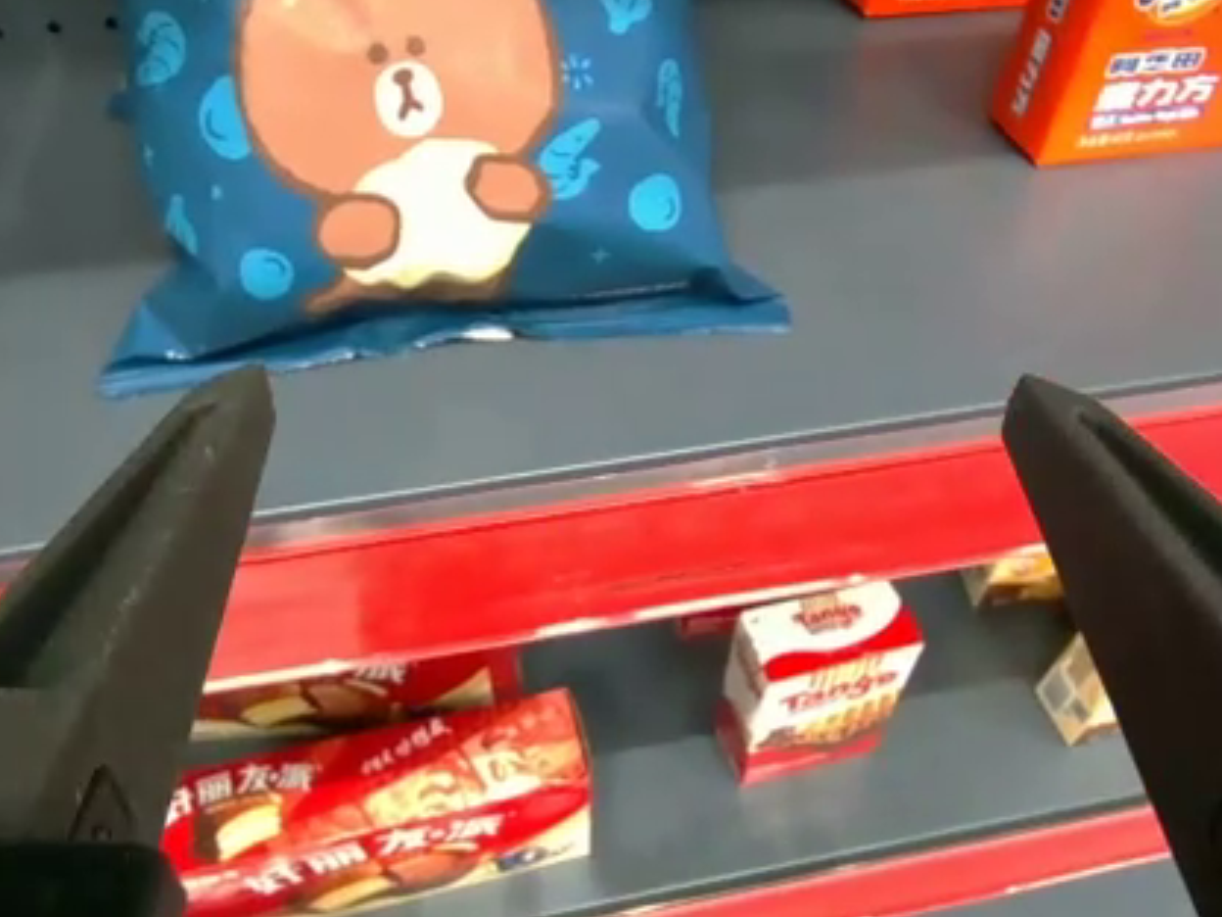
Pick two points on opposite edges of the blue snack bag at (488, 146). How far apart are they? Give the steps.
Actual size ~ 16.4 cm
Opposite edges: (142, 146), (709, 146)
Apparent size = 709 - 142 = 567 px
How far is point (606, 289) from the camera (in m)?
0.299
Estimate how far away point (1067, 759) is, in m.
0.666
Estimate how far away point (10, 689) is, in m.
0.075
